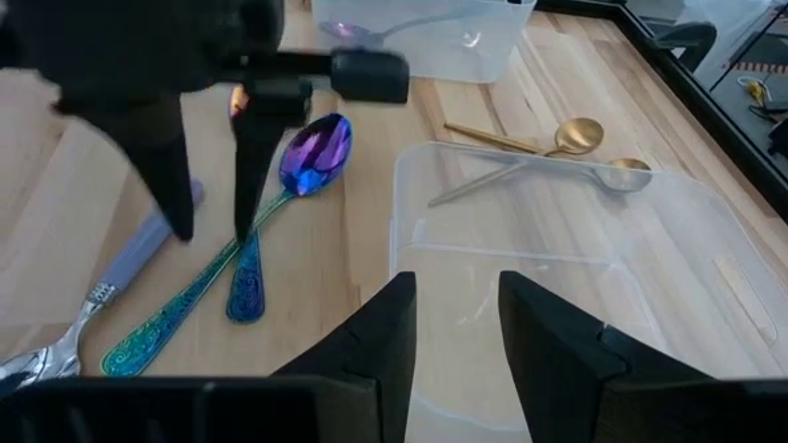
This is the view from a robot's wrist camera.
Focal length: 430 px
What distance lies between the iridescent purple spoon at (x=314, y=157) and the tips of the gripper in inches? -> ~8.1 inches
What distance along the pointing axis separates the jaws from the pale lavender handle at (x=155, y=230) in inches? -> ~5.2 inches
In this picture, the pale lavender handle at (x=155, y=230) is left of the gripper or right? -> left
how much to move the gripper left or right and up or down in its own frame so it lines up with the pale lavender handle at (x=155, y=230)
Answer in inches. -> 6.5 inches left / 1.6 inches down
